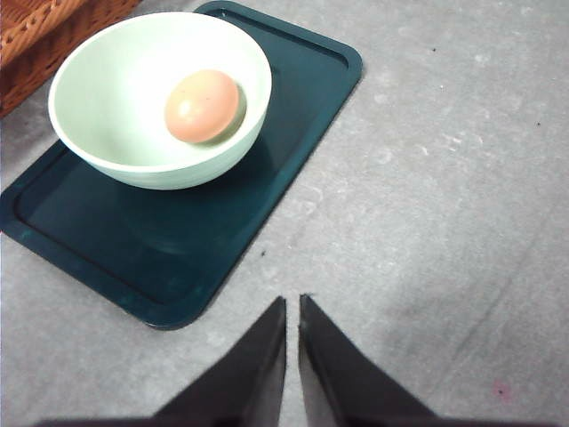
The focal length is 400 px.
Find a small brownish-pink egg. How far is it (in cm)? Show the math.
Position in the image: (202, 106)
Opposite edges: (176, 138), (227, 75)
Apparent size = sqrt((227 - 176)^2 + (138 - 75)^2) = 81 px
True size: about 5.4 cm
Depth = focal length * true size / apparent size = 400 * 5.4 / 81 = 26.7 cm
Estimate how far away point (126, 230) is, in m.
0.262
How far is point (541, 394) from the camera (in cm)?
22.4
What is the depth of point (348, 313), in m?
0.243
